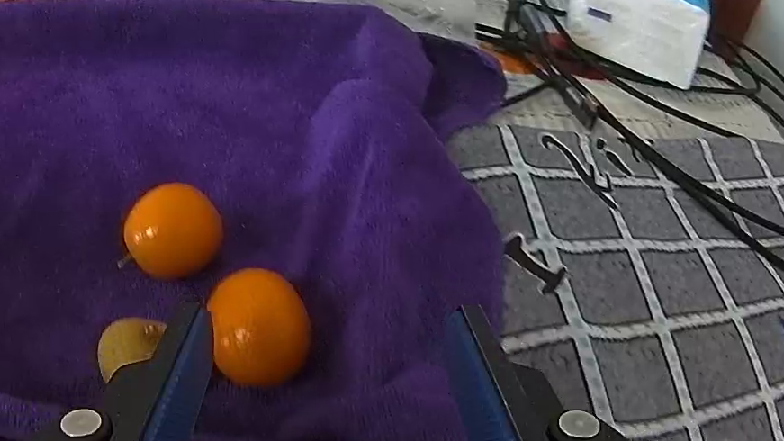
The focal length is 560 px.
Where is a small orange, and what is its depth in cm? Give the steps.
Pixel: (258, 327)
Edges: (251, 268), (269, 387)
Span in the image = √((269 − 251)² + (387 − 268)²) = 120 px
Physical span ≈ 3.5 cm
Distance = focal length × physical span / span in the image = 560 × 3.5 / 120 = 16.3 cm
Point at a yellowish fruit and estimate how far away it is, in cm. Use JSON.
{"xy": [129, 343], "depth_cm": 14.5}
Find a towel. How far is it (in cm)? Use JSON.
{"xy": [103, 121], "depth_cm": 24.1}
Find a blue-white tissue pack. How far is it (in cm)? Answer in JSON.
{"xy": [639, 3], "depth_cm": 27.7}
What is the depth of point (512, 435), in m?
0.073
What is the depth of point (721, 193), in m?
0.235
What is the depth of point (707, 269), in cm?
19.9
